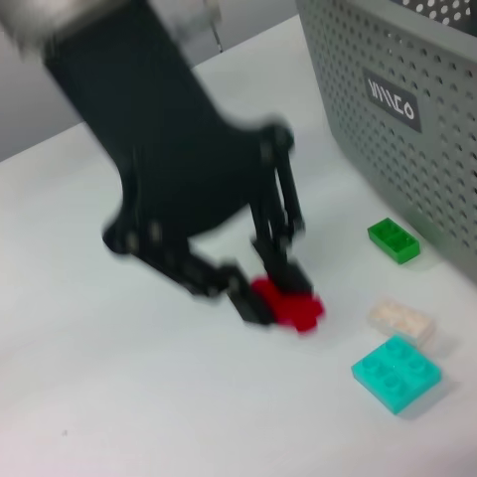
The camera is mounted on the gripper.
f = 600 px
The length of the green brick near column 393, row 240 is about 1.3 in.
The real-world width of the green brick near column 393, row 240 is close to 0.7 in.
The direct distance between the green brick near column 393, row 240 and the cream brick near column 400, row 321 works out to 2.4 in.
